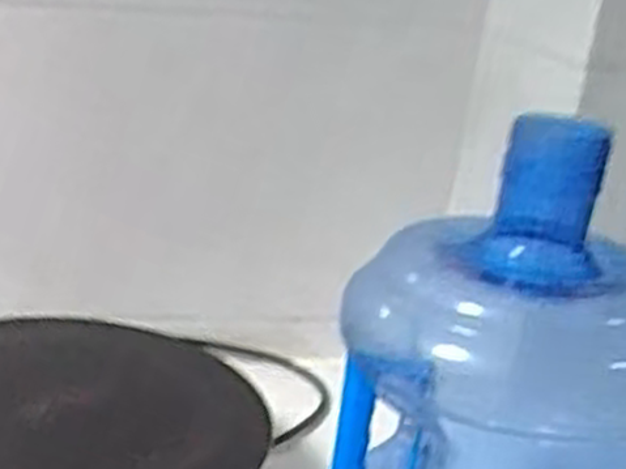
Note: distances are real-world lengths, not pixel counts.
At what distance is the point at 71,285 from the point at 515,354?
2.093ft

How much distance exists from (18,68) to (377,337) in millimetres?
529

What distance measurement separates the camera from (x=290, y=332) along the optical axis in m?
1.128

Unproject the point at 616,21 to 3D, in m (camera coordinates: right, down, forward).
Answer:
(0.233, -0.163, 0.883)

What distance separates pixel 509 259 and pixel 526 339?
52 mm

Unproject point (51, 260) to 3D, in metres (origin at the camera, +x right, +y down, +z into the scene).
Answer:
(-0.277, 0.027, 1.086)

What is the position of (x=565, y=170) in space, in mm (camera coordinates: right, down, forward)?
(133, -32, 590)

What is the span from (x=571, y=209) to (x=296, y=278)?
0.546 m

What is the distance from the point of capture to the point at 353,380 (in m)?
0.647

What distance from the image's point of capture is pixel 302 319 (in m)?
1.122

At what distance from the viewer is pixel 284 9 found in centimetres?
101.9

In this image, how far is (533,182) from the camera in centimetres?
60.1

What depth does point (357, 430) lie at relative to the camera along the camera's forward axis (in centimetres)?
66.0

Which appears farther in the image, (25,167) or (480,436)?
(25,167)

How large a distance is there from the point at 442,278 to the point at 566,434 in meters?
0.106

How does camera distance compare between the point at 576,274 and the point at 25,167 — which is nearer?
the point at 576,274

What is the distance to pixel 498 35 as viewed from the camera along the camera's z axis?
3.117 ft

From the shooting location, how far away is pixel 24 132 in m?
1.026

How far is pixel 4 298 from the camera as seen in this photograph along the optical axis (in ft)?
3.578

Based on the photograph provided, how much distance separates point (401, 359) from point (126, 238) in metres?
0.545
